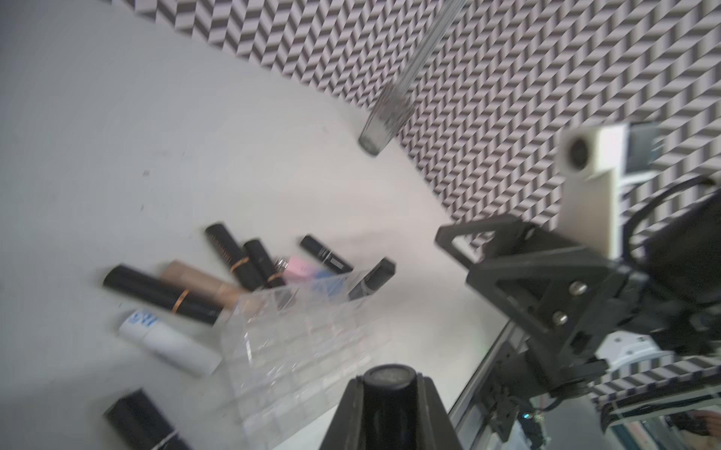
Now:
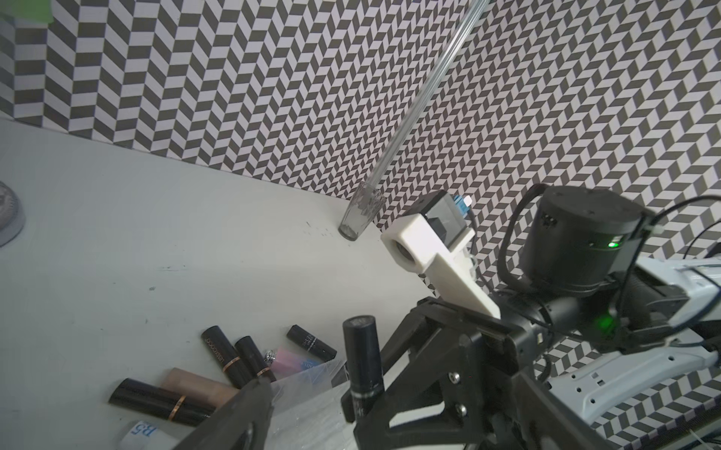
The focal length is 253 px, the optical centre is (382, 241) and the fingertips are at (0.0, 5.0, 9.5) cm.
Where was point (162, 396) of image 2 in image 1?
[163, 288]
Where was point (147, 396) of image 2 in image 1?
[146, 285]
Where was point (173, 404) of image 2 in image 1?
[175, 297]
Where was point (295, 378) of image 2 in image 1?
[309, 286]
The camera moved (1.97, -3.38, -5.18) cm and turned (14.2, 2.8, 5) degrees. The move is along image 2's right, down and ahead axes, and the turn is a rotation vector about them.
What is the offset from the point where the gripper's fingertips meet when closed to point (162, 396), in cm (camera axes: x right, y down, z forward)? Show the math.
Match in image 1: (163, 288)
Lens distortion: small
With the camera's turn undone = (163, 288) rotated by (-14.2, -2.8, -5) degrees = (126, 385)
Disparity in x = 126 - 162 = -36 px
Pixels from centre = 126 - 382 = -256 px
Depth = (focal length * move right - pixels from centre * move ahead) / disparity = (253 * 1.97 - (-256) * (-5.18)) / (-36) = (498.41 - 1326.08) / (-36) = -827.67 / (-36) = 23.0 cm
Right of the camera ≈ -20.3 cm
Down from the camera ≈ 13.2 cm
From the fingertips = (right, down, depth) - fingertips = (-20.3, 13.2, 23.0) - (0.0, 5.0, 9.5) = (-20.3, 8.2, 13.5) cm
Would the fingertips close on that exact spot? no
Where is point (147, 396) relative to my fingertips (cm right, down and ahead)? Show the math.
Match in image 1: (146, 285)
Lens distortion: small
With the camera's turn undone = (146, 285) rotated by (-14.2, -2.8, -5) degrees = (106, 383)
Disparity in x = 106 - 147 = -41 px
Pixels from centre = 106 - 382 = -276 px
Depth = (focal length * move right - pixels from centre * move ahead) / disparity = (253 * 1.97 - (-276) * (-5.18)) / (-41) = (498.41 - 1429.68) / (-41) = -931.27 / (-41) = 22.7 cm
Right of the camera ≈ -21.3 cm
Down from the camera ≈ 13.0 cm
From the fingertips = (right, down, depth) - fingertips = (-21.3, 13.0, 22.7) - (0.0, 5.0, 9.5) = (-21.3, 8.0, 13.2) cm
Would the fingertips close on that exact spot? no
